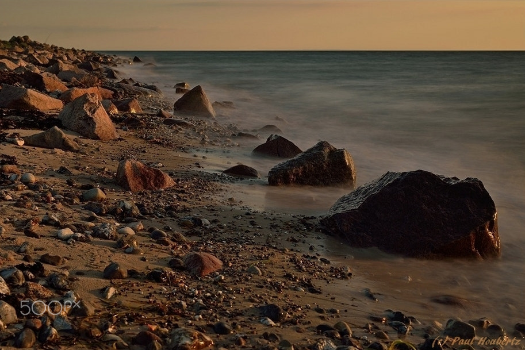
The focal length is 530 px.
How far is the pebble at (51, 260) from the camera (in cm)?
328.9
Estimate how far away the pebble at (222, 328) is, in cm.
289.5
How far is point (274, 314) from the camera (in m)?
3.180
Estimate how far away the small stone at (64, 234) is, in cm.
377.7
